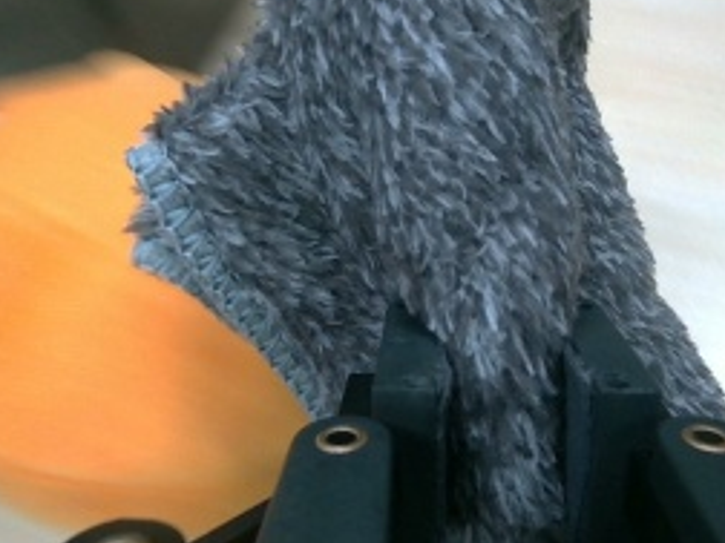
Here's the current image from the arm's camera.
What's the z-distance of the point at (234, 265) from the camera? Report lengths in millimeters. The depth is 96 millimetres.
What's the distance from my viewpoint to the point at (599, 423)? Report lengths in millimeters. Its depth is about 71 millimetres.
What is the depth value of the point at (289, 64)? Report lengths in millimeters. Roughly 96 millimetres.
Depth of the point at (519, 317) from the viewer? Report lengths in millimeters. I'd estimate 81 millimetres.
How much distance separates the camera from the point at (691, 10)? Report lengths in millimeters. Approximately 282 millimetres.
